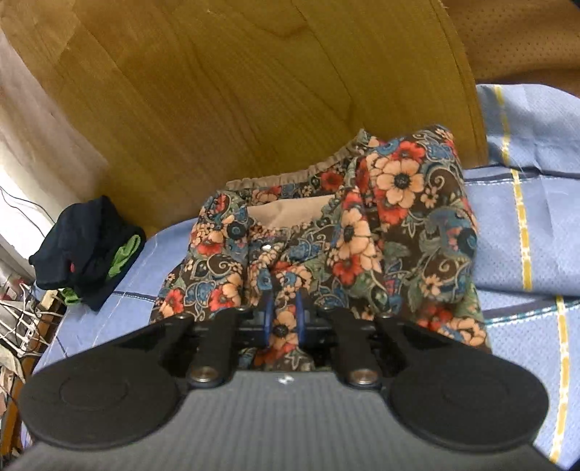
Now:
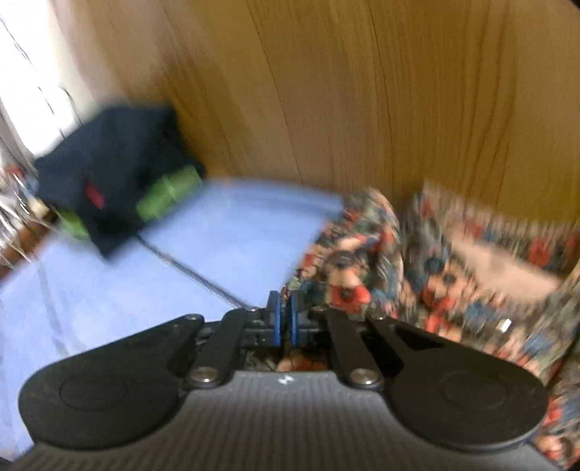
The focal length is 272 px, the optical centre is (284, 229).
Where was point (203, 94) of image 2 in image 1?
[118, 183]
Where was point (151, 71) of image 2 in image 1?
[87, 179]
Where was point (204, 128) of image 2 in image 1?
[130, 204]
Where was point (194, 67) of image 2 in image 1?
[106, 169]
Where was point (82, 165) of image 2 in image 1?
[63, 252]
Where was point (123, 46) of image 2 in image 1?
[65, 167]
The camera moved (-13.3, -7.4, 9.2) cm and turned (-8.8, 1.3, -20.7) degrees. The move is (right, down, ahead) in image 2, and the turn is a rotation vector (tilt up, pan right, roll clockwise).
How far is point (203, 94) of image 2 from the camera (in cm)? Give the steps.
Match in image 1: (118, 183)
Lens distortion: too large to triangulate
Estimated depth ≈ 25.0 cm
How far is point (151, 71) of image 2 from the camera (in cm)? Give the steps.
Match in image 1: (87, 179)
Lens distortion: too large to triangulate
Estimated depth ≈ 25.5 cm
